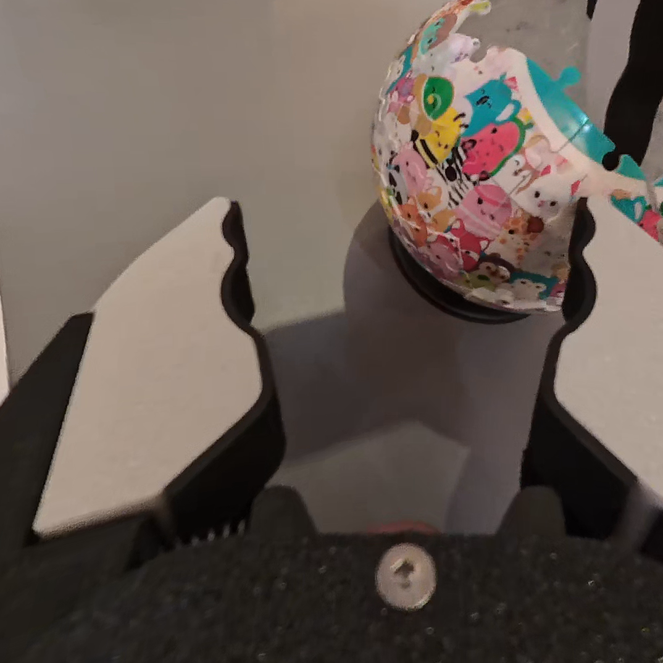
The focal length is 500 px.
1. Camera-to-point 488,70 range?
4.9 inches
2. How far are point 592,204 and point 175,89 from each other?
9.2 inches
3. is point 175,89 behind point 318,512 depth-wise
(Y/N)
Y
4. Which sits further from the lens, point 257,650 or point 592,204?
point 592,204
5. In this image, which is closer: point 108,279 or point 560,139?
point 560,139
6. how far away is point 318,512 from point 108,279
4.8 inches
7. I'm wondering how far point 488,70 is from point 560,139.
1.1 inches
